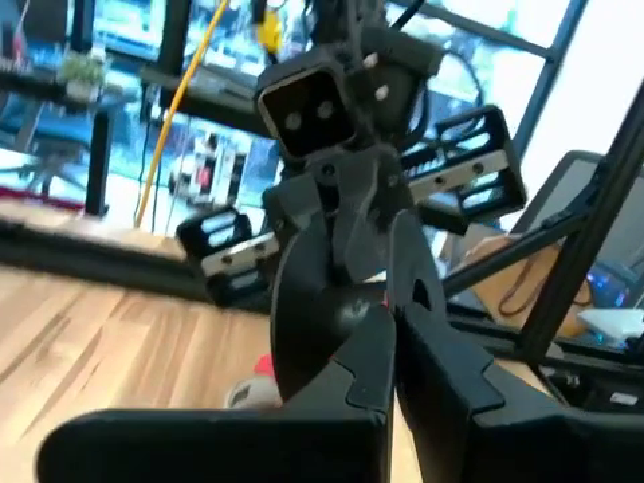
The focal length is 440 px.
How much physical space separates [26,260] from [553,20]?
11.568 feet

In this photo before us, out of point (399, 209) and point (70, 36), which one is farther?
point (70, 36)

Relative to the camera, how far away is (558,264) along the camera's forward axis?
55.3 cm

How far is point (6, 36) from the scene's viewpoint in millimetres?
1809

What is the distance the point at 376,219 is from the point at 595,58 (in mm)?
3357

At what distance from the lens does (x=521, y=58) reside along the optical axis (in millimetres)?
3061

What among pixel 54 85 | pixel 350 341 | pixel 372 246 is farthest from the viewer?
pixel 54 85

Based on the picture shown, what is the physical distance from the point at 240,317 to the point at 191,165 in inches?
108.92

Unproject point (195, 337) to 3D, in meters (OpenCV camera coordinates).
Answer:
(-0.134, 0.102, 0.467)

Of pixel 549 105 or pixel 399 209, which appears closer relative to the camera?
pixel 399 209

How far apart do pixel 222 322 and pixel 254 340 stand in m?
0.045

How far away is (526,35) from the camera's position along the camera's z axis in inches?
118.43

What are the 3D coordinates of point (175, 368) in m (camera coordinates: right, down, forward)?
(-0.138, 0.120, 0.416)

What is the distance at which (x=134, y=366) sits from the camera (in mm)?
404

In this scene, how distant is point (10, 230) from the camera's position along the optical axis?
53.1 cm

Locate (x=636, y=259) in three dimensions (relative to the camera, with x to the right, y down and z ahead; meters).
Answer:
(0.871, 0.050, 1.141)

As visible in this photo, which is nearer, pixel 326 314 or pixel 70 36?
pixel 326 314

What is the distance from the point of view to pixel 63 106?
1.619 m

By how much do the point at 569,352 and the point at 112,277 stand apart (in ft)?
2.116

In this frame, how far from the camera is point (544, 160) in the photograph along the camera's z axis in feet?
9.999

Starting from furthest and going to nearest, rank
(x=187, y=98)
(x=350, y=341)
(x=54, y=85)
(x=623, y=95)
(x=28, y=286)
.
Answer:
(x=623, y=95) > (x=54, y=85) > (x=187, y=98) > (x=28, y=286) > (x=350, y=341)

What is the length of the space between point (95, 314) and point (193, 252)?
0.930ft

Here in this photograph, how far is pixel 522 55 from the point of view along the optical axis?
120.18 inches
